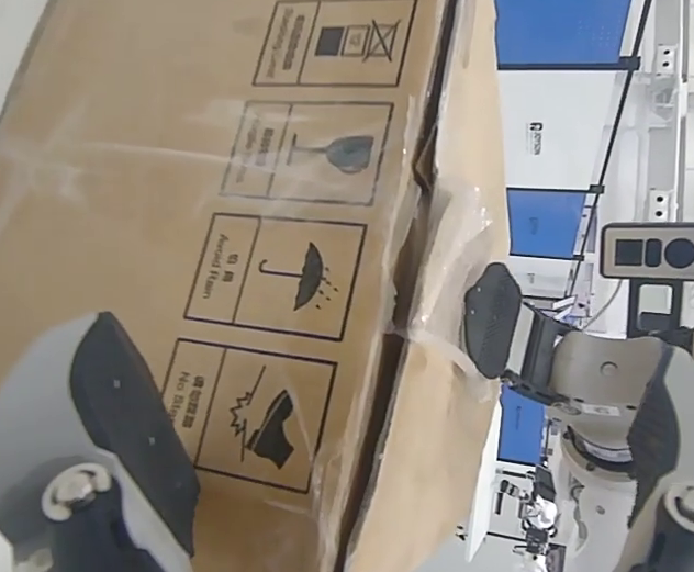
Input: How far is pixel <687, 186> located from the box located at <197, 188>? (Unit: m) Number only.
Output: 6.86
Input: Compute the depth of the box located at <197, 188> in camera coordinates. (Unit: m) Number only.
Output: 0.16
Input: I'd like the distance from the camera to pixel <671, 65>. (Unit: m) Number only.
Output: 5.36
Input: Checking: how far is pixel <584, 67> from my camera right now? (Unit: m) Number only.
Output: 2.94
